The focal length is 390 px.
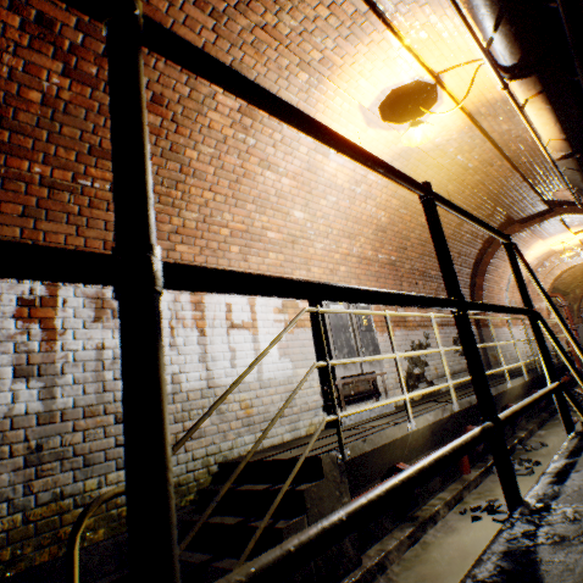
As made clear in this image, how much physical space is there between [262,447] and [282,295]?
13.5ft

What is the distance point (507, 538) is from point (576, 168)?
5.28 metres

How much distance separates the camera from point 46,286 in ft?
11.4

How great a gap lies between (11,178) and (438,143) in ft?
17.3

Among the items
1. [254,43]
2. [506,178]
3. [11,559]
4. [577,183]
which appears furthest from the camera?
[506,178]

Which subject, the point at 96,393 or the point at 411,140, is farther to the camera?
the point at 411,140

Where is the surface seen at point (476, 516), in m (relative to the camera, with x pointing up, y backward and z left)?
(-2.20, -3.76, -1.83)

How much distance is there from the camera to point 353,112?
16.1ft

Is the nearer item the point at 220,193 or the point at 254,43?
the point at 254,43

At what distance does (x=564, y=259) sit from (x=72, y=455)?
1648cm

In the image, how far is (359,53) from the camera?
12.9 feet

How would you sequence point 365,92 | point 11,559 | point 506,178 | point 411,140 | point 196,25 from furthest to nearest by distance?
point 506,178 → point 411,140 → point 365,92 → point 196,25 → point 11,559

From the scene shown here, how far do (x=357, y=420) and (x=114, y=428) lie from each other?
3.06 metres

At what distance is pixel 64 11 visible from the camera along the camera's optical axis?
3069 millimetres

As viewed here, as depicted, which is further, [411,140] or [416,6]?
[411,140]

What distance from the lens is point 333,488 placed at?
3.17 m

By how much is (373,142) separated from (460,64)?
5.03 ft

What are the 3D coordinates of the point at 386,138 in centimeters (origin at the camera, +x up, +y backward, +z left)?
(226, -554, -141)

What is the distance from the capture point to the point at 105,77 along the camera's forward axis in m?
3.48

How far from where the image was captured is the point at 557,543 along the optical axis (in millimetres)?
988

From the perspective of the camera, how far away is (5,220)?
3.34 meters

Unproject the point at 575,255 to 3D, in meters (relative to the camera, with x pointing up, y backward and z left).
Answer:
(1.39, -13.78, -10.82)

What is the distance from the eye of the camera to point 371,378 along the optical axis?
243 inches
